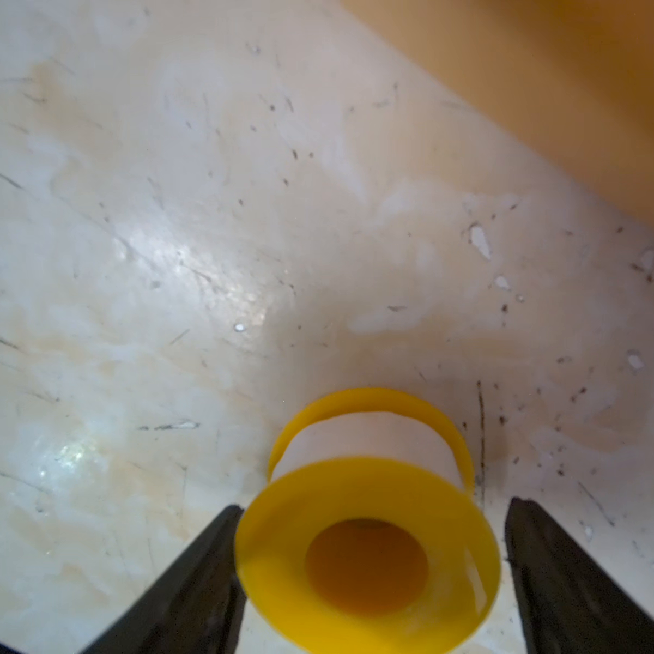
How far are you from the yellow roll at 382,598? Measure from the fingertips.
Answer:
0.6 inches
